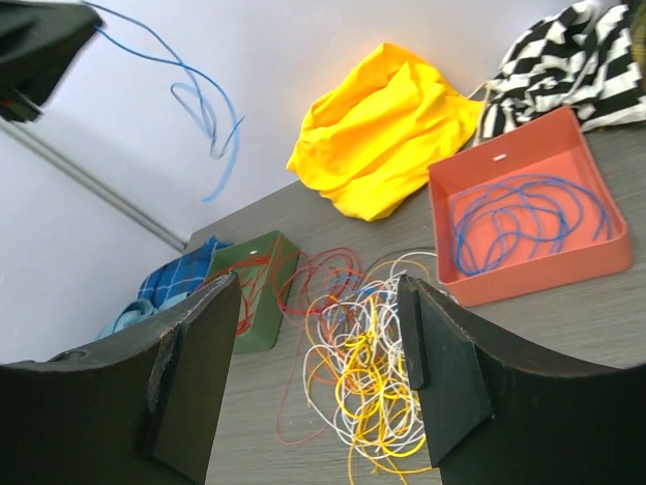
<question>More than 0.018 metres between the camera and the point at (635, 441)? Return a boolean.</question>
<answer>true</answer>
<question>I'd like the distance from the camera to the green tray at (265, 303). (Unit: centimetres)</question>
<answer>64.7 centimetres</answer>
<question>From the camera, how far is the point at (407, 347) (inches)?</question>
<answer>5.4 inches</answer>
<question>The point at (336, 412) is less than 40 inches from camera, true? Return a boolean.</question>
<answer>true</answer>
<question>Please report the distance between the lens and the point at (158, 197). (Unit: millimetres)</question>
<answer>1015 millimetres</answer>
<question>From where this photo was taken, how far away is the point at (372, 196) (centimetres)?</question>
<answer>63.2 centimetres</answer>
